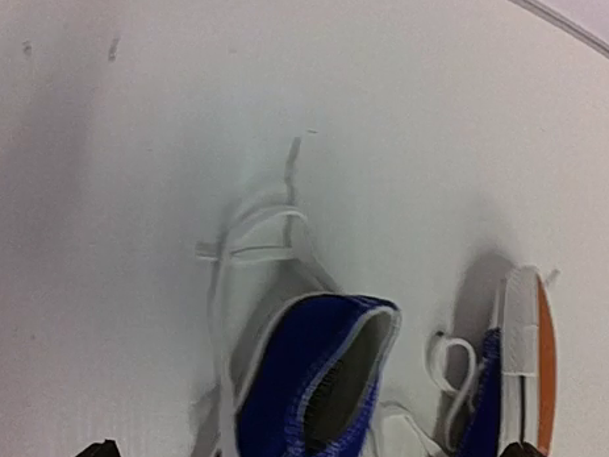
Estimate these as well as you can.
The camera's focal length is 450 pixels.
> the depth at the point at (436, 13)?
372 mm
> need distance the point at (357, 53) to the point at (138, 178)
190 mm
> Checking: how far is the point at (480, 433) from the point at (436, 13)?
352 mm
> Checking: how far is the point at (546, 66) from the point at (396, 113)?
228 mm
